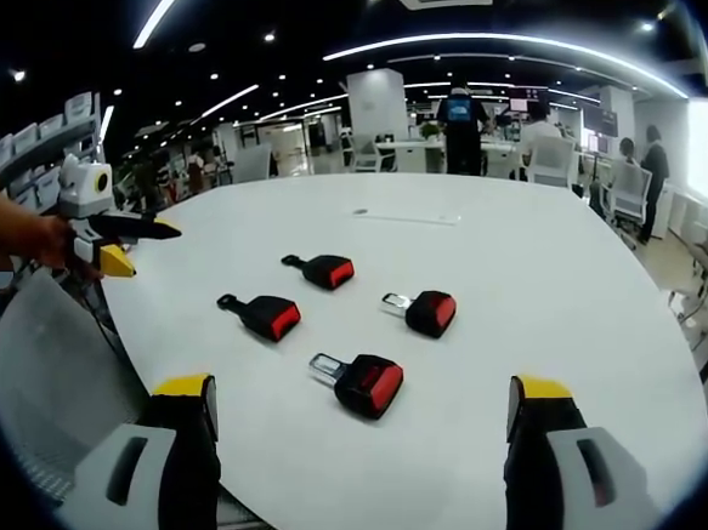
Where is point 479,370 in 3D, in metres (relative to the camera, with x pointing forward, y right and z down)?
(0.220, 0.125, 0.105)

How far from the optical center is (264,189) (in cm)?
129.0

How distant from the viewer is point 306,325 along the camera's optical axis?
1.034 ft

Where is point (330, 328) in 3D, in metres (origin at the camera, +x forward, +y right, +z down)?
(0.307, -0.028, 0.077)

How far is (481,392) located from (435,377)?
49 millimetres

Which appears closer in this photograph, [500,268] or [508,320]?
[508,320]

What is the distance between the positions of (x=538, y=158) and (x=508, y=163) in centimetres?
52.8

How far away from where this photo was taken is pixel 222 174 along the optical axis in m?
4.429

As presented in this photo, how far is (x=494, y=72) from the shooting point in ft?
12.132

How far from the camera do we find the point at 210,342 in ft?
0.973

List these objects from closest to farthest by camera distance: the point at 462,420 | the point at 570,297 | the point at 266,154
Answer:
1. the point at 462,420
2. the point at 570,297
3. the point at 266,154

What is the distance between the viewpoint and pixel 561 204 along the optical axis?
2.243ft

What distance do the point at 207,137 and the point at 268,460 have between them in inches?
277.12

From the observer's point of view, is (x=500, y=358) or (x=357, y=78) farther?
(x=357, y=78)

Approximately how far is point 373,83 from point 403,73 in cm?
113.0

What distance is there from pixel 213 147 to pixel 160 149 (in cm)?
140.8

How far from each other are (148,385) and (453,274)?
0.466 meters

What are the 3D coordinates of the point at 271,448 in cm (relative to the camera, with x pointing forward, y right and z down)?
(17.0, -7.0, 15.6)

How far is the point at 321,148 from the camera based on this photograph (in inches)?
216.44

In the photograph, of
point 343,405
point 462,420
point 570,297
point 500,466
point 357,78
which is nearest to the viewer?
point 500,466

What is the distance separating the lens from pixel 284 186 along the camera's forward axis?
130.3 cm

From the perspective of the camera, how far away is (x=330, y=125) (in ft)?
18.161

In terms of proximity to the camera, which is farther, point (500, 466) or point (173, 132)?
point (173, 132)
